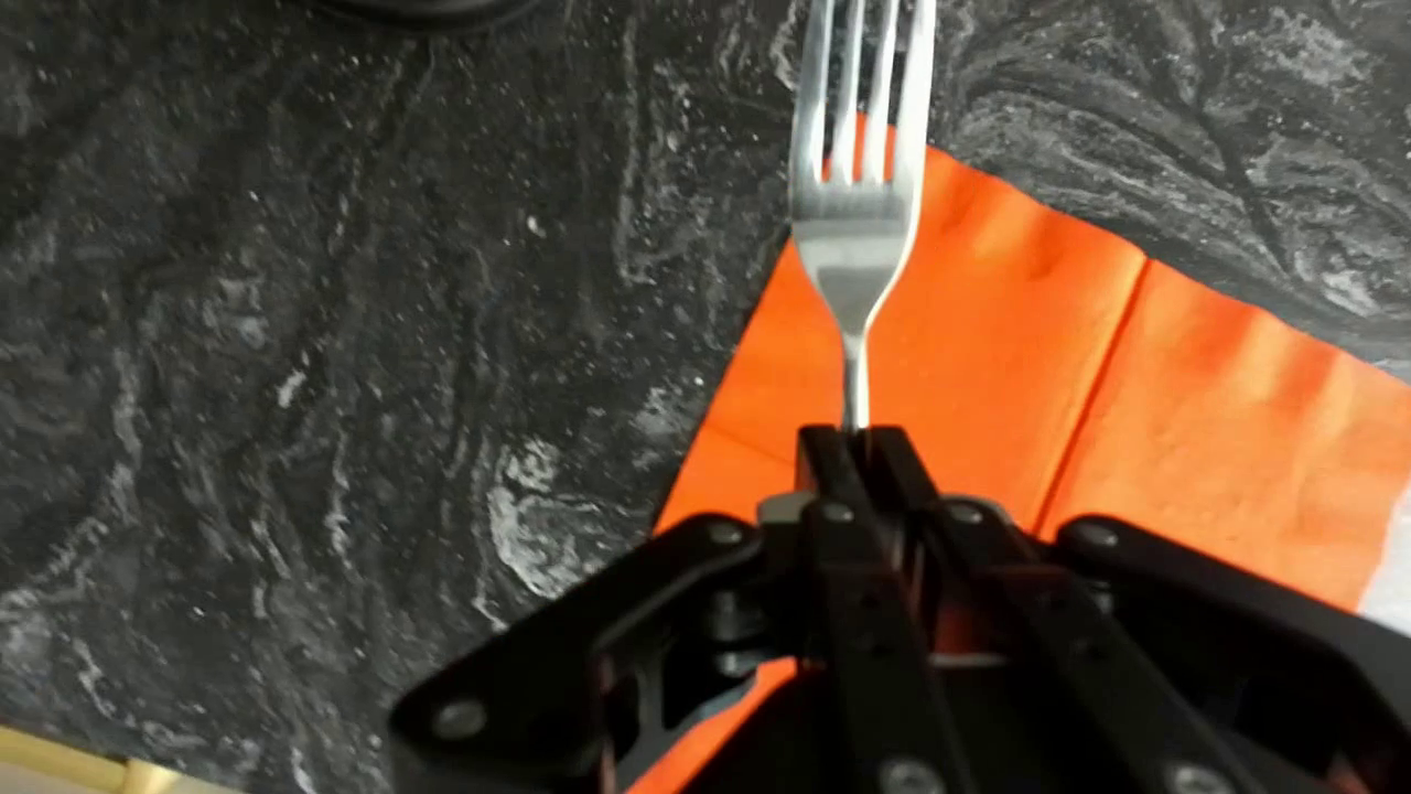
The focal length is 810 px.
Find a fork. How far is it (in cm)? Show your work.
Location: (854, 216)
Opposite edges: (790, 206), (918, 218)
Size in the image = sqrt((918 - 790)^2 + (218 - 206)^2) = 129 px
True size: about 2.7 cm
Depth = focal length * true size / size in the image = 810 * 2.7 / 129 = 17.0 cm
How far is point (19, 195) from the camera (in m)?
0.27
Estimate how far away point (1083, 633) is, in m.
0.09
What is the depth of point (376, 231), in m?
0.28
